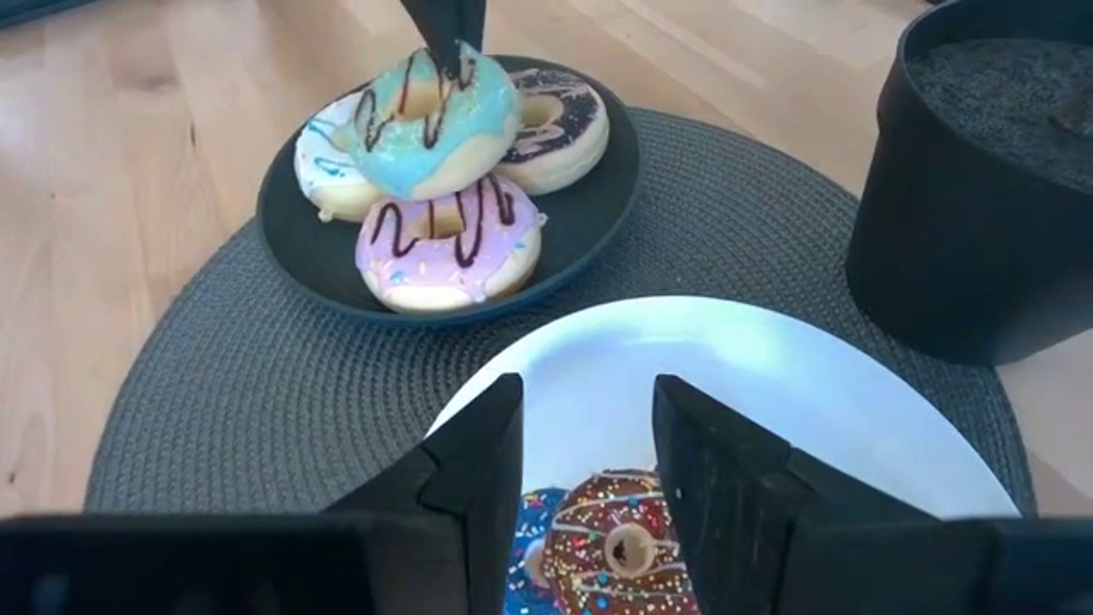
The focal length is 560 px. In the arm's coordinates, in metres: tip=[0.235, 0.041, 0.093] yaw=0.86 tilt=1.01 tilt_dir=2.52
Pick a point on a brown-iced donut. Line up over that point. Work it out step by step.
Brown-iced donut: at (619, 545)
Spot straight below the gripper: (613, 503)
Offset right in the picture ≈ 0.001 m
Offset up in the picture ≈ -0.010 m
Picture right, in the arm's axes = (cos(yaw), sin(yaw)) = (cos(0.86), sin(0.86)) = (0.652, 0.758)
Picture up, in the arm's axes = (-sin(yaw), cos(yaw)) = (-0.758, 0.652)
Move = offset right × picture right + offset up × picture up = 0.001 × (0.652, 0.758) + (-0.010) × (-0.758, 0.652) = (0.008, -0.006) m
New position = tip + move = (0.235, 0.041) + (0.008, -0.006) = (0.243, 0.035) m
Length of the move = √(0.008² + (-0.006)²) = 0.010 m
Lined up before moving (within 0.02 m)? 0.010 < 0.02, so yes
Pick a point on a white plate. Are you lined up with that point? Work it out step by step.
White plate: at (803, 369)
Spot straight below the gripper: (613, 503)
Offset right in the picture ≈ 0.076 m
Offset up in the picture ≈ 0.060 m
Picture right, in the arm's axes = (cos(yaw), sin(yaw)) = (cos(0.86), sin(0.86)) = (0.652, 0.758)
Picture up, in the arm's axes = (-sin(yaw), cos(yaw)) = (-0.758, 0.652)
Move = offset right × picture right + offset up × picture up = 0.076 × (0.652, 0.758) + 0.060 × (-0.758, 0.652) = (0.004, 0.097) m
New position = tip + move = (0.235, 0.041) + (0.004, 0.097) = (0.239, 0.138) m
Length of the move = √(0.004² + 0.097²) = 0.097 m
Lined up (within 0.02 m)? 0.097 ≥ 0.02, so no
